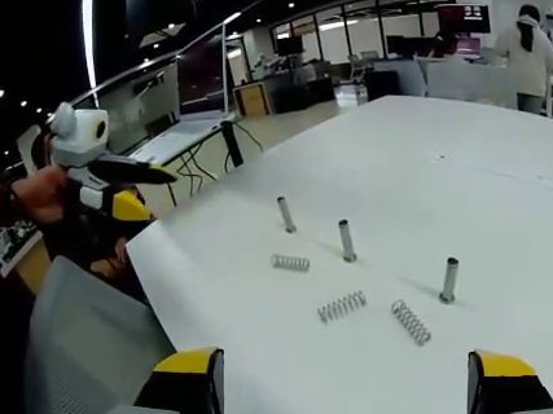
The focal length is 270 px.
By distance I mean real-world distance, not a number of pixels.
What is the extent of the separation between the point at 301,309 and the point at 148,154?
0.589 meters

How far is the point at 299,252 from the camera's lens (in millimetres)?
376

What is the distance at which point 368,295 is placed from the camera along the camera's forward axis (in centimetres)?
27.6

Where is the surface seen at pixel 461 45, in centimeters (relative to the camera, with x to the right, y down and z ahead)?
(196.2, -198.0, 224.0)

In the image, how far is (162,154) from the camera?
1.985ft

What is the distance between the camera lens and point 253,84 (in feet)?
16.705

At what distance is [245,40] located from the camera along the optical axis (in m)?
5.614

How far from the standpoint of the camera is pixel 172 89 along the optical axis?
18.734ft

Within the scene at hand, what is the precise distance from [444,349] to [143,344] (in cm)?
36.2

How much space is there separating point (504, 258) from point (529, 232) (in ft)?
0.246

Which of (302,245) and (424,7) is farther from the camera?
(424,7)

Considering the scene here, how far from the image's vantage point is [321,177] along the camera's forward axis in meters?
0.553

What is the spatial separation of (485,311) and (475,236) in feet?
0.404

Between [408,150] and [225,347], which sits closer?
[225,347]

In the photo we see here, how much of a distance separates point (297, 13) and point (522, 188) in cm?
664.1

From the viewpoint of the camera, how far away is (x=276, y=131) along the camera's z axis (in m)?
4.088

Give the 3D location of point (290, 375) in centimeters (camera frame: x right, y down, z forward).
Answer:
(0.6, 15.9, 22.6)

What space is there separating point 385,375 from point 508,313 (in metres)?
0.145

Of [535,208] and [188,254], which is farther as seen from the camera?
[188,254]

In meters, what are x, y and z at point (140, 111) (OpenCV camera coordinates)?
(-3.212, -2.191, 5.503)

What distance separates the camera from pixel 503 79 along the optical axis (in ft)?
2.859

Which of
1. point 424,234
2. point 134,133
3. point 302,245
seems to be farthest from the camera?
point 134,133

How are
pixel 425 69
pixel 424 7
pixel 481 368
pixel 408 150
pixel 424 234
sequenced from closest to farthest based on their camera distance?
pixel 481 368
pixel 424 234
pixel 408 150
pixel 425 69
pixel 424 7
